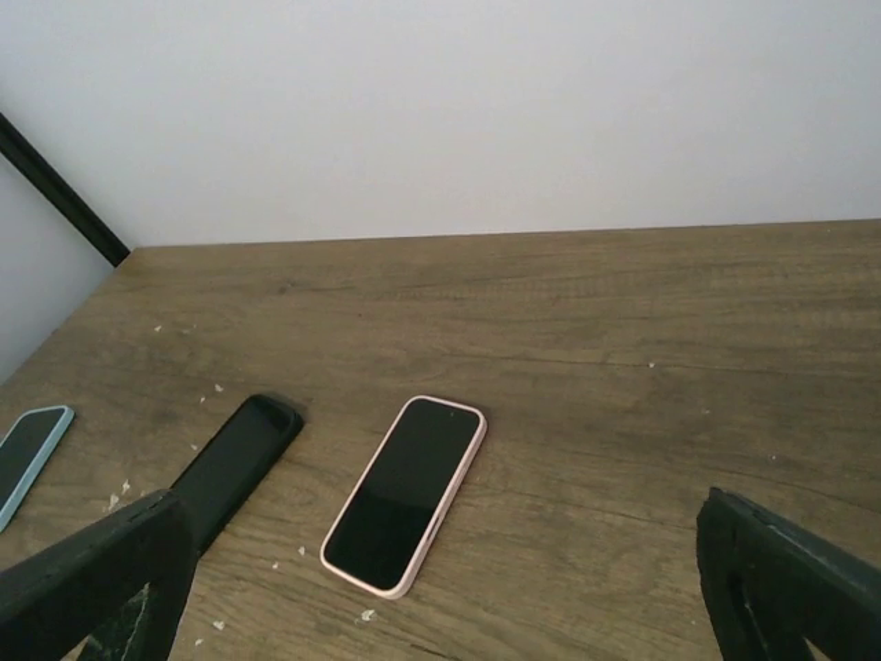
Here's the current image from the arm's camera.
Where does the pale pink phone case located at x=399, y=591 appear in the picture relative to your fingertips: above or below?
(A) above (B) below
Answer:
B
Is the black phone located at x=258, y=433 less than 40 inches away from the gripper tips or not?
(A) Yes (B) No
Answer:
A
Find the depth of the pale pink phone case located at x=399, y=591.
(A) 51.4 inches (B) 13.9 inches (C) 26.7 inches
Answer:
B
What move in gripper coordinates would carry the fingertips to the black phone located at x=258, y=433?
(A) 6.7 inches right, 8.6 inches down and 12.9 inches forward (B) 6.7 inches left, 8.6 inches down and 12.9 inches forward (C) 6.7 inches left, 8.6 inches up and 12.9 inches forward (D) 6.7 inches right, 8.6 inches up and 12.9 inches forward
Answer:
B
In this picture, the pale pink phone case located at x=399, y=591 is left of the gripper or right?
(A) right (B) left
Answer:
B
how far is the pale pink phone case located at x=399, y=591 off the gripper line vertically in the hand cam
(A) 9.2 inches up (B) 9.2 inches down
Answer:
B
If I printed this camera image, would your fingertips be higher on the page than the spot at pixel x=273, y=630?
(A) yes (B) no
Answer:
A
